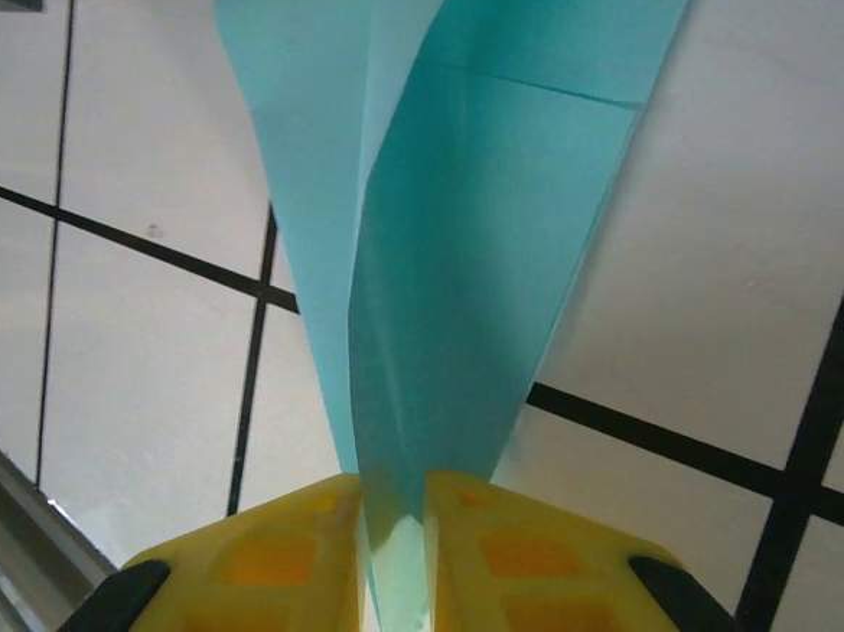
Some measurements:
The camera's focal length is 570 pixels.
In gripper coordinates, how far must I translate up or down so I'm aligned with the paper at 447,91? 0.060 meters up
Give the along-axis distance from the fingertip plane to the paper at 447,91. ~0.030 meters
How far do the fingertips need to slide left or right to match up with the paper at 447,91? 0.009 meters right
